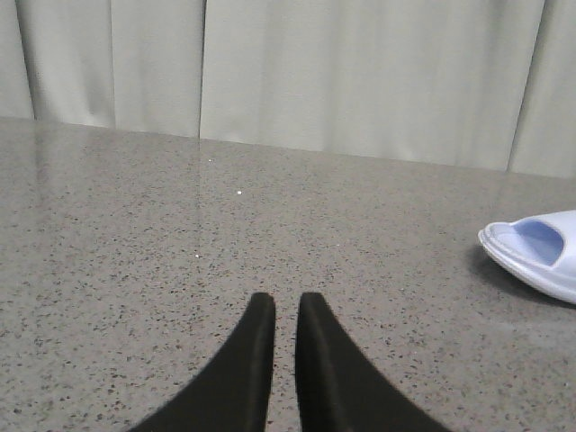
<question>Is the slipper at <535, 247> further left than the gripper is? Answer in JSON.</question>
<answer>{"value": false}</answer>
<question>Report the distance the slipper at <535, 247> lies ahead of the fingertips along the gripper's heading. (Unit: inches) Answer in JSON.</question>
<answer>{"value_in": 8.3}</answer>
